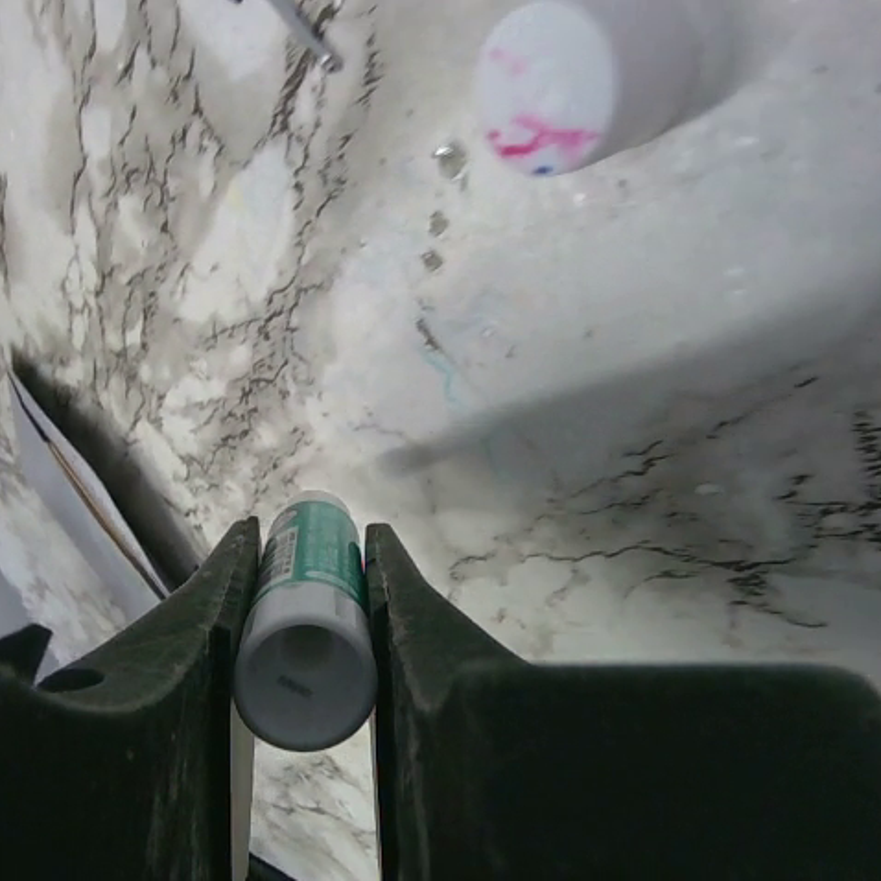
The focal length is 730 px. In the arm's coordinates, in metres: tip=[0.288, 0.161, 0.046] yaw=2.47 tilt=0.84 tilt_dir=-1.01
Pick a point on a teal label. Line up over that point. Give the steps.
Teal label: pixel (312, 548)
Where the gripper would land: (426, 472)
Error right in the picture ≈ 0.015 m, ignoring height (the point only appears left of the landing spot because of the viewpoint)
Error up in the picture ≈ 0.017 m, ignoring height (the point only appears below the landing spot because of the viewpoint)
Picture right, in the arm's axes = (cos(yaw), sin(yaw)) = (cos(2.47), sin(2.47)) = (-0.783, 0.622)
Picture up, in the arm's axes = (-sin(yaw), cos(yaw)) = (-0.622, -0.783)
Move = error right × picture right + error up × picture up = 0.015 × (-0.783, 0.622) + 0.017 × (-0.622, -0.783) = (-0.022, -0.004) m
Goal = tip + move = (0.288, 0.161) + (-0.022, -0.004) = (0.266, 0.157) m
Length of the move = √((-0.022)² + (-0.004)²) = 0.022 m
Lined up to begin with (within 0.02 m)? 0.022 ≥ 0.02, so no
